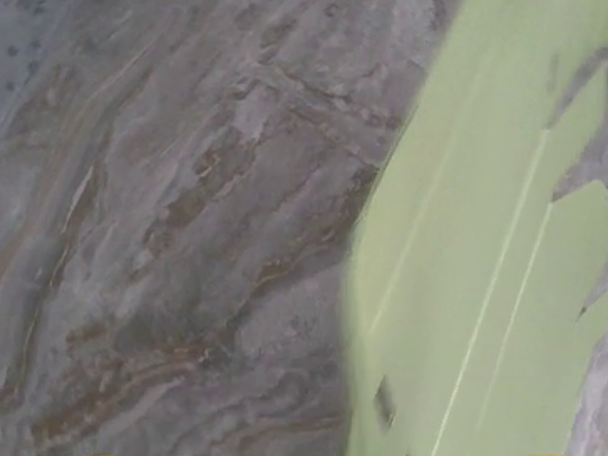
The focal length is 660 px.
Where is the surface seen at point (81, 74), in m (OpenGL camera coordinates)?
(-0.206, 0.142, -0.614)

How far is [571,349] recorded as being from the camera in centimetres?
39.5

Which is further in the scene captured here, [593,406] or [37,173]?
[37,173]

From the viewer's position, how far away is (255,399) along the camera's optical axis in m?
0.429

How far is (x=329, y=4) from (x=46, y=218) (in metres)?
0.302

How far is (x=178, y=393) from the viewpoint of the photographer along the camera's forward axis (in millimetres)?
444

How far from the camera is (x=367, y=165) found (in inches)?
19.40

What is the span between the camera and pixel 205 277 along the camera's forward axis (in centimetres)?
48.1

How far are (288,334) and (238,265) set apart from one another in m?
0.067

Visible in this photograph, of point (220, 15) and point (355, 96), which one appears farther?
point (220, 15)

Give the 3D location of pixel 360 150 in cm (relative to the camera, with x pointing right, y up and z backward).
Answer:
(4.3, 5.9, -50.1)

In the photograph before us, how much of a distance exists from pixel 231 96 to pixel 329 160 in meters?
0.112

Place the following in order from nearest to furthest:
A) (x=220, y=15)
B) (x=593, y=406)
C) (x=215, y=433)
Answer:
(x=593, y=406) → (x=215, y=433) → (x=220, y=15)

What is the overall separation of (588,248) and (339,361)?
17.7 centimetres

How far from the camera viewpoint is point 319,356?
432mm

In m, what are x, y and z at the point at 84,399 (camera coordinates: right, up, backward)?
(-0.154, -0.121, -0.459)

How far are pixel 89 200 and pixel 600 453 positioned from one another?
415 mm

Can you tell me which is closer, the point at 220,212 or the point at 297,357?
the point at 297,357

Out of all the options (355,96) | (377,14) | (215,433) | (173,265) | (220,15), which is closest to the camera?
(215,433)

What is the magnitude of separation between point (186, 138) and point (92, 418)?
0.761 ft

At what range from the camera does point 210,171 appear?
525mm

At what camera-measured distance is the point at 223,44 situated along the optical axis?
588 millimetres

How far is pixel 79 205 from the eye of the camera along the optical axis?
542mm
